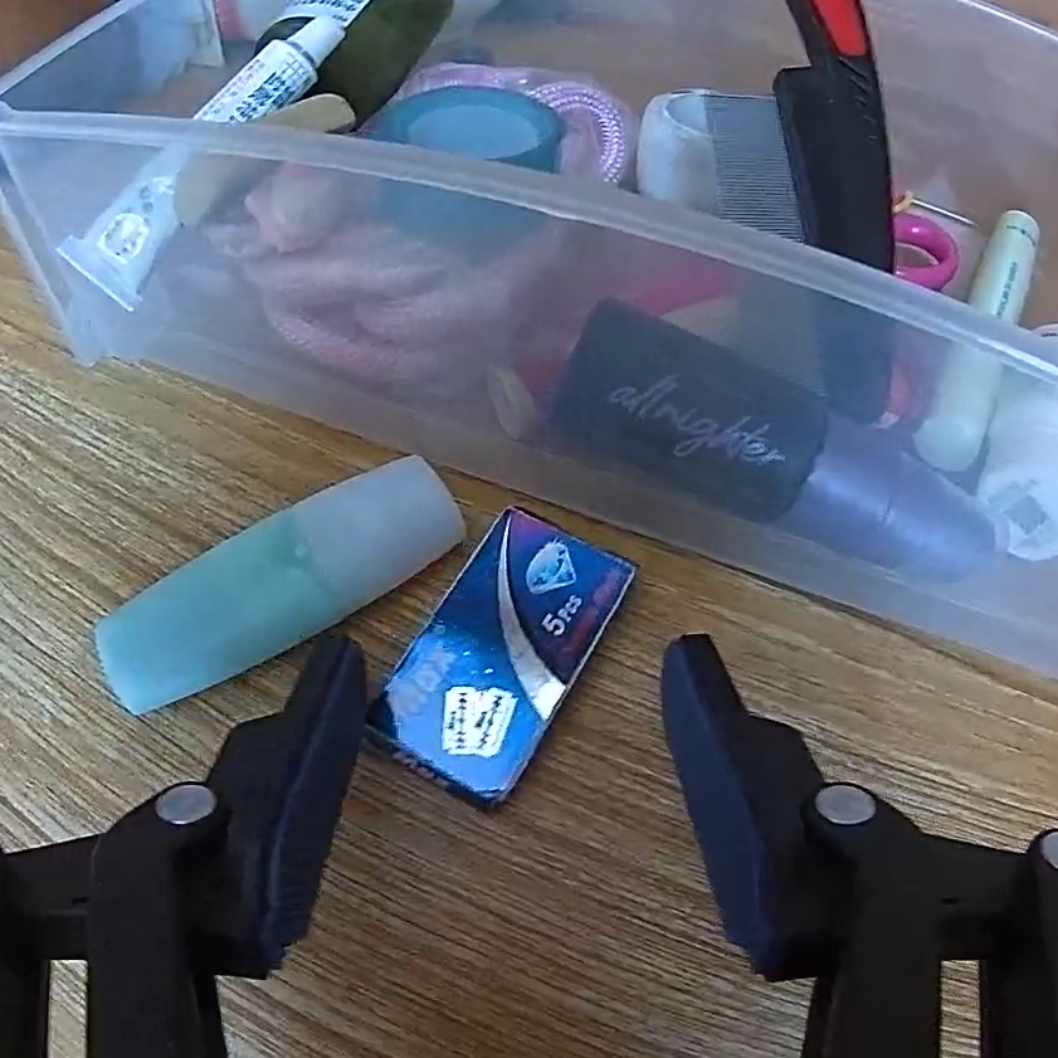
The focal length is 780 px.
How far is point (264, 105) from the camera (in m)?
0.161
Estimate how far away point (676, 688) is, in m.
0.109
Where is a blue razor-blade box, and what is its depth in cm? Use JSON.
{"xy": [503, 657], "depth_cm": 13.0}
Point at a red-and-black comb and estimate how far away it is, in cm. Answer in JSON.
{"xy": [813, 10], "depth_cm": 15.2}
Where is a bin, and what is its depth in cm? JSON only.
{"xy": [648, 237], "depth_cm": 8.9}
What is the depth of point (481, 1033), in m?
0.096
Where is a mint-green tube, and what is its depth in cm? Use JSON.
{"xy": [286, 579], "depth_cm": 13.3}
